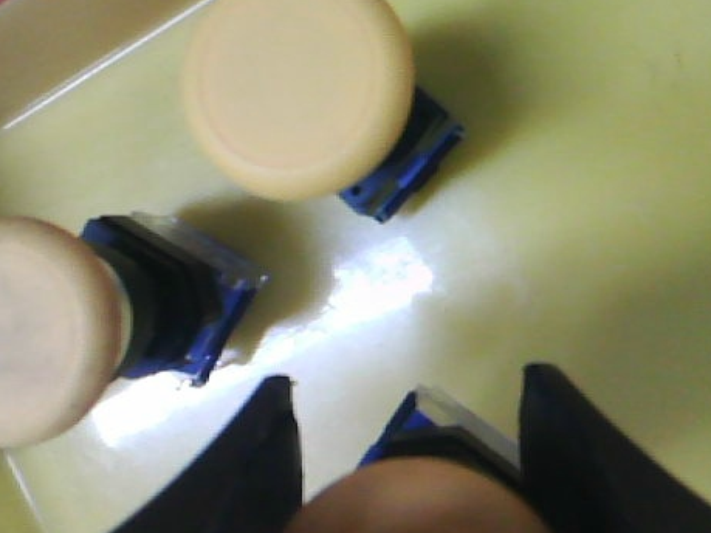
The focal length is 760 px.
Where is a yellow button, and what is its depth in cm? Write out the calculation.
Location: (299, 73)
Endpoints: (218, 0), (380, 162)
Apparent size = sqrt((380 - 218)**2 + (162 - 0)**2) = 229 px
Physical size ~ 3.9 cm
Depth = focal length * physical size / apparent size = 760 * 3.9 / 229 = 12.9 cm
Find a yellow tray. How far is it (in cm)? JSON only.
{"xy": [663, 50], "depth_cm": 18.7}
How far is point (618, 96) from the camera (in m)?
0.188
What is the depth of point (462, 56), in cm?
19.4
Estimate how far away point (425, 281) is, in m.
0.193
